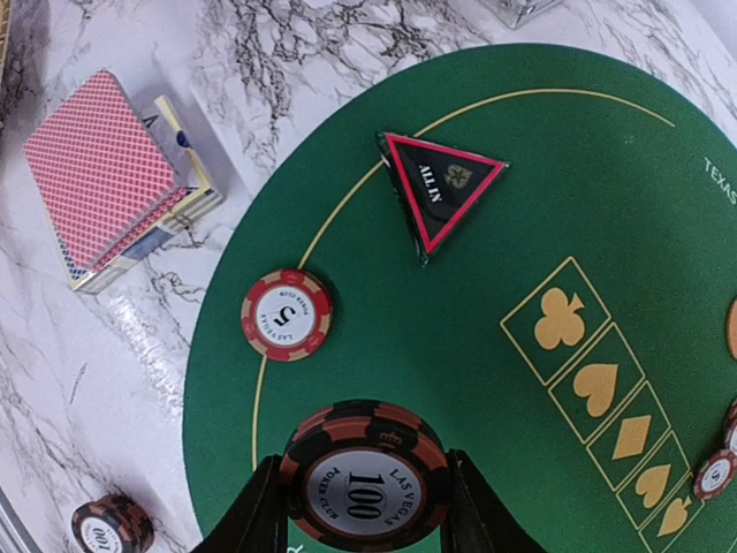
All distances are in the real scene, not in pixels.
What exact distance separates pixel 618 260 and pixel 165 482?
27.5 centimetres

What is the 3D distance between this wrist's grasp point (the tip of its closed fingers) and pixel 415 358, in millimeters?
92

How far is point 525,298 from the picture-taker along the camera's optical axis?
0.611 ft

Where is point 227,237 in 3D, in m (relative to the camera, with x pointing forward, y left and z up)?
(0.187, 0.064, 0.017)

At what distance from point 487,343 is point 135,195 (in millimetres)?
176

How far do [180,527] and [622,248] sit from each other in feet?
0.951

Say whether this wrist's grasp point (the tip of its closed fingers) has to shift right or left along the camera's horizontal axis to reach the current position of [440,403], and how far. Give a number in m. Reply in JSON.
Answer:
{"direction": "right", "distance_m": 0.038}

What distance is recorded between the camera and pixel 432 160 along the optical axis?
0.182 m

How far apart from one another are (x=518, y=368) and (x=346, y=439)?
0.135 metres

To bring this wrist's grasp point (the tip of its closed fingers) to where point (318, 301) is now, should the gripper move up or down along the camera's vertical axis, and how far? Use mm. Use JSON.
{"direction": "up", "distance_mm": 40}

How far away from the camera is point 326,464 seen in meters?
0.077

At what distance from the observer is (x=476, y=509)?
0.064m

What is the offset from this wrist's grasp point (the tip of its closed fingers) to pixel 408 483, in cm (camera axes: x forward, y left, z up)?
(-1.6, -1.0, 0.6)

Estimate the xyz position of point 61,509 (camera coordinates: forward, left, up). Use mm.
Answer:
(166, 183, -146)

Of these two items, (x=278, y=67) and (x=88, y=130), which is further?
(x=278, y=67)

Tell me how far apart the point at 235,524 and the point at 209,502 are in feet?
0.461

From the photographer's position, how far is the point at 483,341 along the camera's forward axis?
18.3 cm

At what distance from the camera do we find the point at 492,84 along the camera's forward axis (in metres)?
0.199

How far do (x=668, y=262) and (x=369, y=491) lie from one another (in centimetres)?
22.6

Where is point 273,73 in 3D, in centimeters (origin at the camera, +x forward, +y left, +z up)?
(19.8, 4.7, 11.1)

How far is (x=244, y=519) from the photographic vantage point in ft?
0.208

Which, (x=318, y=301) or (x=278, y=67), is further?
(x=278, y=67)

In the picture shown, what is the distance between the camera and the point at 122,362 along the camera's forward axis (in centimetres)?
17.9

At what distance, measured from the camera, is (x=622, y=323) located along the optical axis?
7.35 inches

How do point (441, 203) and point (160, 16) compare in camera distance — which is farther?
point (160, 16)
